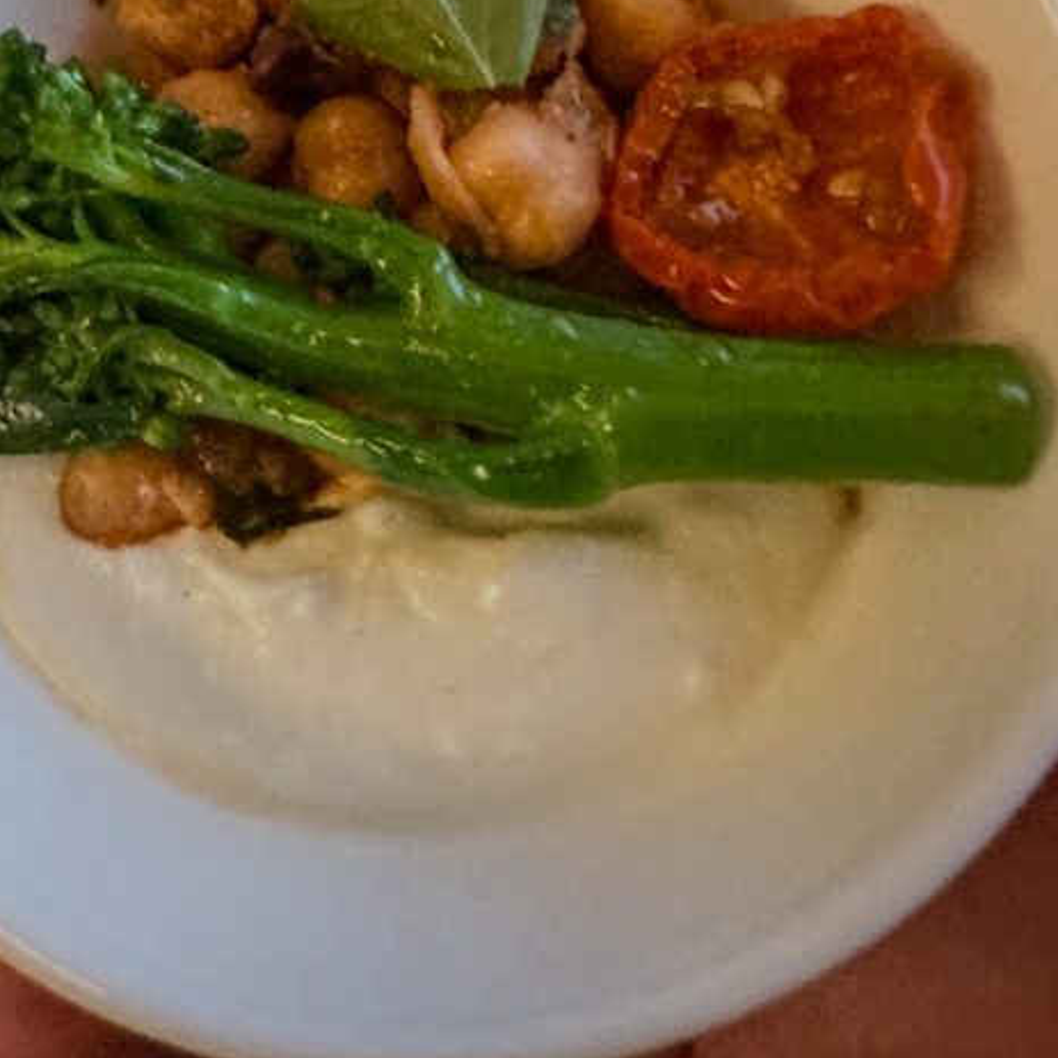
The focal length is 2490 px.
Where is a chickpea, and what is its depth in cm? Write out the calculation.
Location: (531, 181)
Edges: (494, 103), (567, 257)
Size in the image = sqrt((567 - 494)**2 + (257 - 103)**2) = 170 px
True size ~ 1.3 cm
Depth = focal length * true size / size in the image = 2490 * 1.3 / 170 = 19.0 cm
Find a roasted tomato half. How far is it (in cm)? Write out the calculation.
Location: (796, 174)
Edges: (613, 238), (970, 110)
Size in the image = sqrt((970 - 613)**2 + (238 - 110)**2) = 379 px
True size ~ 2.9 cm
Depth = focal length * true size / size in the image = 2490 * 2.9 / 379 = 19.1 cm
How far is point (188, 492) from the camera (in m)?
0.195
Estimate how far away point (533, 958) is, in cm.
17.8
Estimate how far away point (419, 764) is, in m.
0.187
